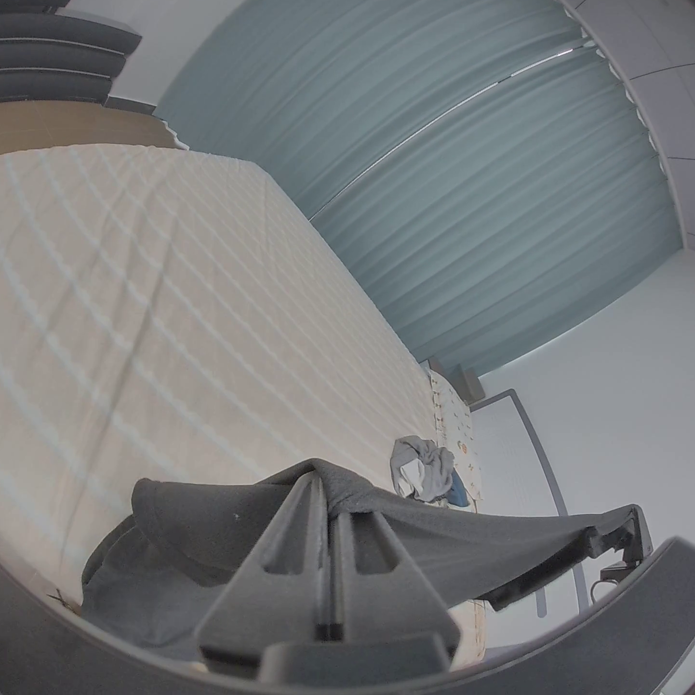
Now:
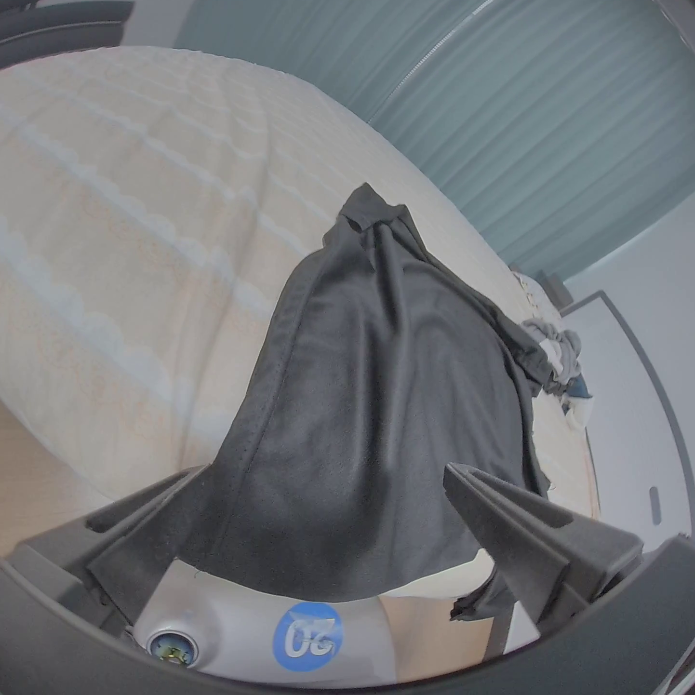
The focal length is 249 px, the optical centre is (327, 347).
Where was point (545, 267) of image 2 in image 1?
[464, 361]
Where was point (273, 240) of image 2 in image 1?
[118, 438]
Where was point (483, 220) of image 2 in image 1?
[408, 316]
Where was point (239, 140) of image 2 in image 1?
[119, 320]
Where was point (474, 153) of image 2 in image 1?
[407, 256]
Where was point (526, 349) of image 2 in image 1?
[367, 485]
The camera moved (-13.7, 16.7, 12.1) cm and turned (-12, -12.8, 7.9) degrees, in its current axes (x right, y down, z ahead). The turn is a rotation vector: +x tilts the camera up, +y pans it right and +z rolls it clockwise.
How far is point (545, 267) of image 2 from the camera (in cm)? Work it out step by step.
Same point in image 1: (464, 361)
Lens distortion: too large to triangulate
Depth ≈ 139.8 cm
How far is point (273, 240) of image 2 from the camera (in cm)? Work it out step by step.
Same point in image 1: (118, 438)
Lens distortion: too large to triangulate
Depth ≈ 18.5 cm
